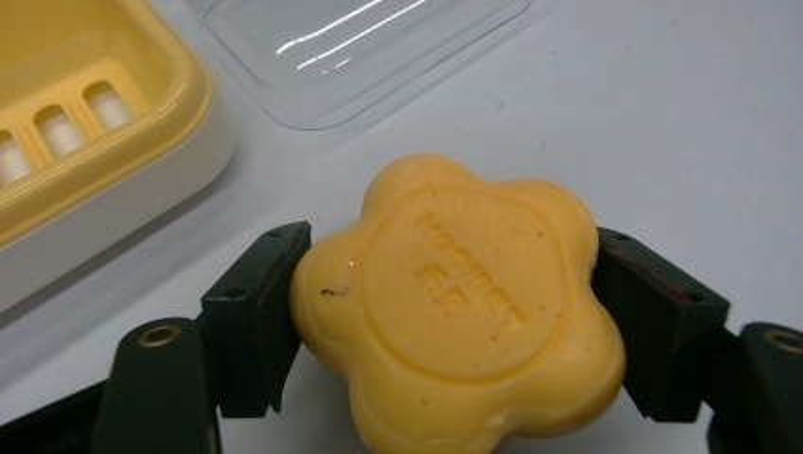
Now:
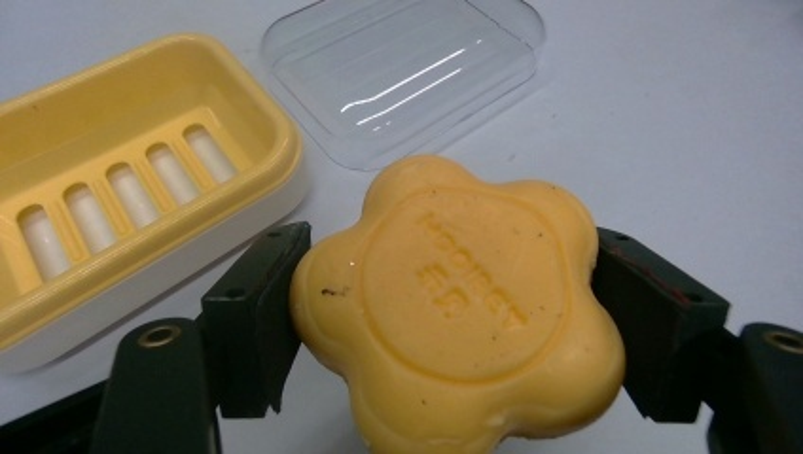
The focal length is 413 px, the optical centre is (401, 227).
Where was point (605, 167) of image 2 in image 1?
[622, 112]
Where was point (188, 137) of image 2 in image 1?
[91, 99]
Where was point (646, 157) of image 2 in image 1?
[676, 98]
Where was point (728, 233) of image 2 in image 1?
[793, 189]
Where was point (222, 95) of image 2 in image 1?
[128, 41]
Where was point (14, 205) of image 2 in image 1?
out of view
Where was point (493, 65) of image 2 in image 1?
out of view
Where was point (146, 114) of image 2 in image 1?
[32, 68]
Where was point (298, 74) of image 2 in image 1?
[236, 20]
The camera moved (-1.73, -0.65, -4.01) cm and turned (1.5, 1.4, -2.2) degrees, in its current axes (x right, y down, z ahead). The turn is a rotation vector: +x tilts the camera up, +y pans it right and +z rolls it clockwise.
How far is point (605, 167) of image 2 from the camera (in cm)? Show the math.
In image 1: (622, 112)
Lens distortion: small
Corrected for the turn = (622, 112) rotated by (-1.5, -1.4, 2.2) degrees = (612, 133)
Shift in y = 133 - 167 = -34 px
Pixels from centre = 133 - 227 = -94 px
Depth = (focal length * move down - pixels from centre * move ahead) / shift = (413 * (-0.65) - (-94) * (-4.01)) / (-34) = (-268.45 - 376.94) / (-34) = -645.39 / (-34) = 19.0 cm
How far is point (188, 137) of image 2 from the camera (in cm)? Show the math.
In image 1: (91, 99)
Lens distortion: small
Corrected for the turn = (91, 99) rotated by (-1.5, -1.4, 2.2) degrees = (83, 96)
Shift in x = 83 - 188 = -105 px
Pixels from centre = 83 - 401 = -318 px
Depth = (focal length * move right - pixels from centre * move ahead) / shift = (413 * (-1.73) - (-318) * (-4.01)) / (-105) = (-714.49 - 1275.18) / (-105) = -1989.67 / (-105) = 18.9 cm
